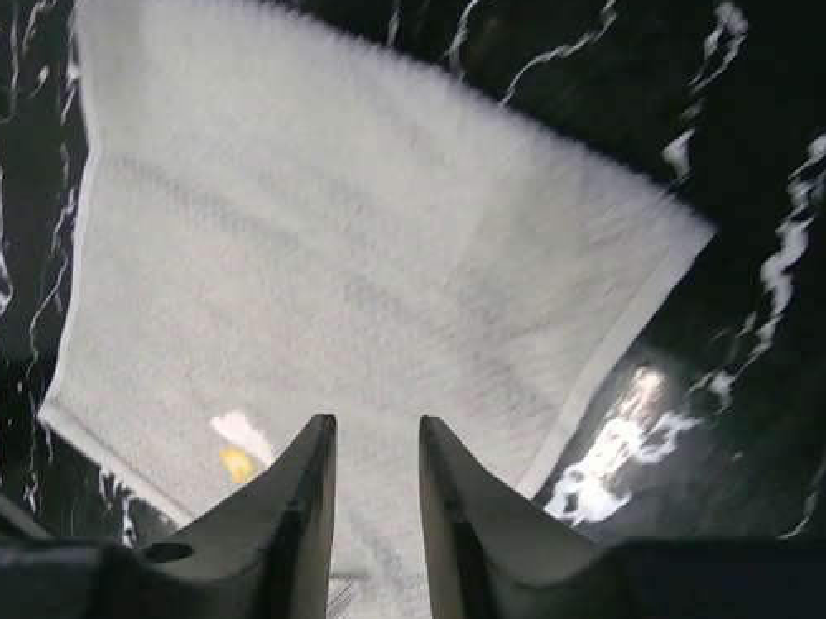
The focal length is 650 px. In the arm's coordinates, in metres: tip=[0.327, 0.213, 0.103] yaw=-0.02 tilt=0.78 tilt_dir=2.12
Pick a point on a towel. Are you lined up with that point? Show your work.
Towel: pixel (320, 230)
Where the gripper would land if lowered straight down: (503, 344)
Error right in the image ≈ -0.074 m
Error up in the image ≈ 0.039 m
Image right, in the arm's axes = (cos(yaw), sin(yaw)) = (cos(-0.02), sin(-0.02)) = (1.000, -0.020)
Image up, in the arm's axes = (-sin(yaw), cos(yaw)) = (0.020, 1.000)
Move = error right · image right + error up · image up = -0.074 · (1.000, -0.020) + 0.039 · (0.020, 1.000) = (-0.073, 0.040) m
New position = tip + move = (0.327, 0.213) + (-0.073, 0.040) = (0.254, 0.253) m
Distance to move = √((-0.073)² + 0.040²) = 0.083 m
Lined up (within 0.02 m)? 0.083 ≥ 0.02, so no
